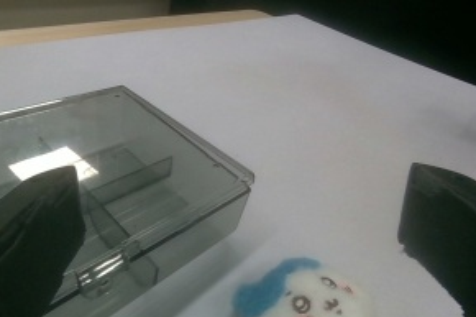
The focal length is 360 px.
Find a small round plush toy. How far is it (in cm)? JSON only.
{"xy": [306, 311], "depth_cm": 15.3}
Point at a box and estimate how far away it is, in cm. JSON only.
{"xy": [164, 189], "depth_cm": 23.8}
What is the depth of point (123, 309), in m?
0.174
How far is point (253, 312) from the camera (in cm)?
15.8
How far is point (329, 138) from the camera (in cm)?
33.9
